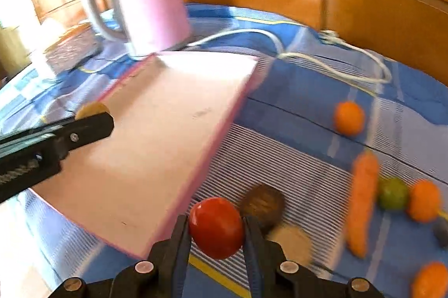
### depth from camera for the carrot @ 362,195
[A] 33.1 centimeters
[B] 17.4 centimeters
[B]

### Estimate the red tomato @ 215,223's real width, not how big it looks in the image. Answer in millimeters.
24 millimeters

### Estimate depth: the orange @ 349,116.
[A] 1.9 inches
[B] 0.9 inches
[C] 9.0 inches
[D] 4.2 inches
[C]

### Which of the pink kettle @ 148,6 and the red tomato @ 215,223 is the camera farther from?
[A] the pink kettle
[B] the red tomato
[A]

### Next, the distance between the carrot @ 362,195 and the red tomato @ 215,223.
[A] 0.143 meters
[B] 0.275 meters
[A]

